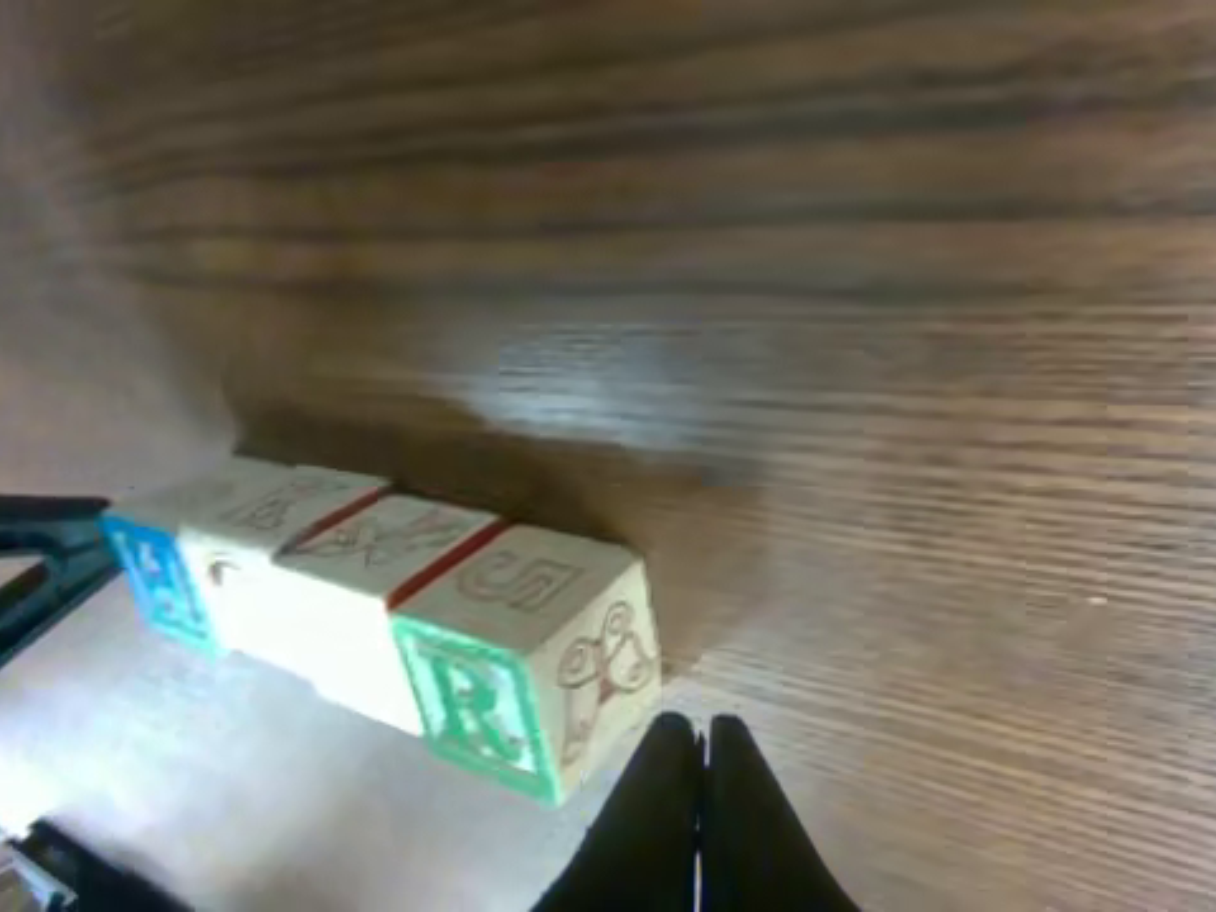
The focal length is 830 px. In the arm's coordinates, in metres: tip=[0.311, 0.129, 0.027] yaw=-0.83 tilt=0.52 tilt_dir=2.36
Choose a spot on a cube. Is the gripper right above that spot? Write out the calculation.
Cube: at (525, 632)
Where the gripper would land: (816, 592)
Gap right in the picture ≈ -0.035 m
Gap up in the picture ≈ -0.004 m
Picture right, in the arm's axes = (cos(yaw), sin(yaw)) = (cos(-0.83), sin(-0.83)) = (0.675, -0.738)
Picture up, in the arm's axes = (-sin(yaw), cos(yaw)) = (0.738, 0.675)
Move = gap right × picture right + gap up × picture up = -0.035 × (0.675, -0.738) + (-0.004) × (0.738, 0.675) = (-0.027, 0.023) m
New position = tip + move = (0.311, 0.129) + (-0.027, 0.023) = (0.284, 0.152) m
Length of the move = √((-0.027)² + 0.023²) = 0.035 m
Lined up (within 0.02 m)? 0.035 ≥ 0.02, so no
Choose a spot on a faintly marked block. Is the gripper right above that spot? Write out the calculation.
Faintly marked block: at (343, 573)
Where the gripper would land: (816, 592)
Gap right in the picture ≈ -0.072 m
Gap up in the picture ≈ -0.005 m (measured parallel to the ground, though from here the point appears above the landing spot)
Picture right, in the arm's axes = (cos(yaw), sin(yaw)) = (cos(-0.83), sin(-0.83)) = (0.675, -0.738)
Picture up, in the arm's axes = (-sin(yaw), cos(yaw)) = (0.738, 0.675)
Move = gap right × picture right + gap up × picture up = -0.072 × (0.675, -0.738) + (-0.005) × (0.738, 0.675) = (-0.052, 0.050) m
New position = tip + move = (0.311, 0.129) + (-0.052, 0.050) = (0.259, 0.179) m
Length of the move = √((-0.052)² + 0.050²) = 0.072 m
Lined up (within 0.02 m)? 0.072 ≥ 0.02, so no
